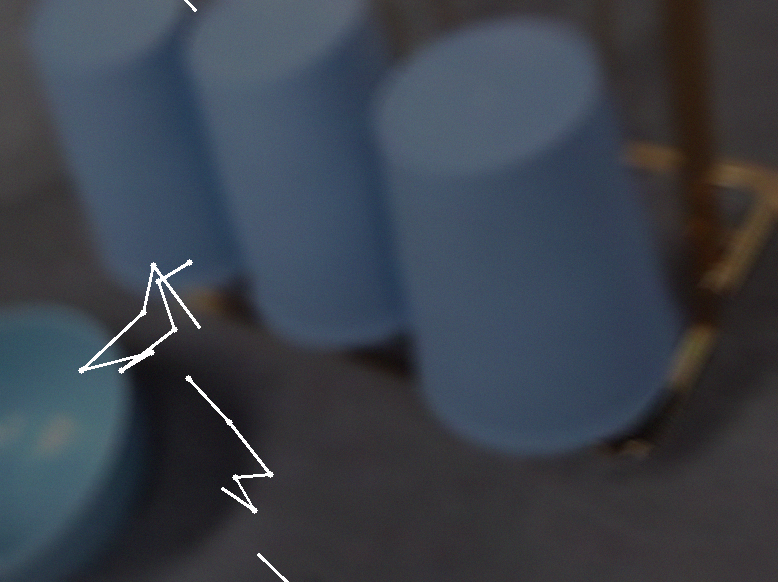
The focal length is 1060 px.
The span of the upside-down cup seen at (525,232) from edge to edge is 0.07 m.
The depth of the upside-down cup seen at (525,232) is 0.27 m.
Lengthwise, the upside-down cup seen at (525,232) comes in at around 0.13 m.
